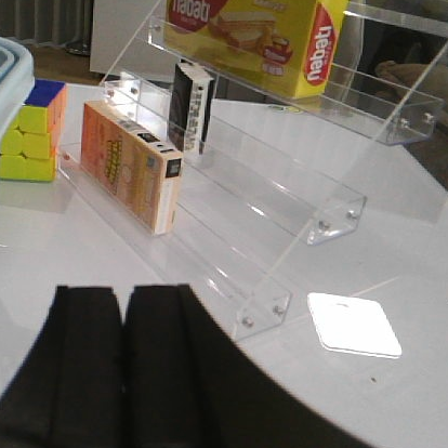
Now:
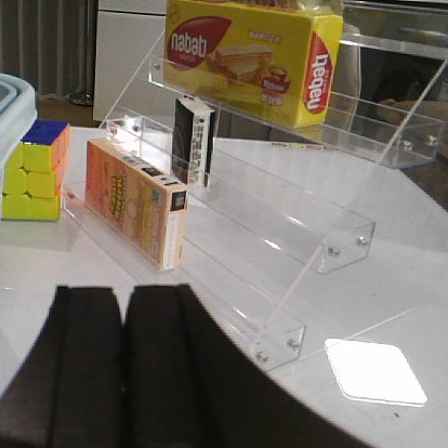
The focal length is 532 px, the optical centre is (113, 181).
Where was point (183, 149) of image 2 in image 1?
[180, 116]
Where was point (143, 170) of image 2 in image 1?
[139, 136]
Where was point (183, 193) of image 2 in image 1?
[178, 160]
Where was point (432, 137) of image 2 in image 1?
[429, 116]
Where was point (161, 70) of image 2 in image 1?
[162, 32]
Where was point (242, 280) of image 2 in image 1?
[233, 247]
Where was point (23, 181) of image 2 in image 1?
[18, 141]
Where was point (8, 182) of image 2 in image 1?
[3, 145]
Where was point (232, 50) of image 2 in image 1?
[234, 16]
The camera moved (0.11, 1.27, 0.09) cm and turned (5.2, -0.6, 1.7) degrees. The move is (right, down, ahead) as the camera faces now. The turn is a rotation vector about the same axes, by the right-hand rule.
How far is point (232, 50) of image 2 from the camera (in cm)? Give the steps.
Match in image 1: (234, 16)
Lens distortion: small
With the camera's turn undone = (234, 16) rotated by (-5.2, 0.6, -1.7) degrees = (233, 64)
Parallax in y = 64 - 50 = 14 px
Pixels from centre = 64 - 181 = -117 px
Depth = (focal length × move down - pixels from centre × move ahead) / parallax = (532 × 1.27 - (-117) × 0.09) / 14 = (675.64 - (-10.53)) / 14 = 686.17 / 14 = 49.0 cm
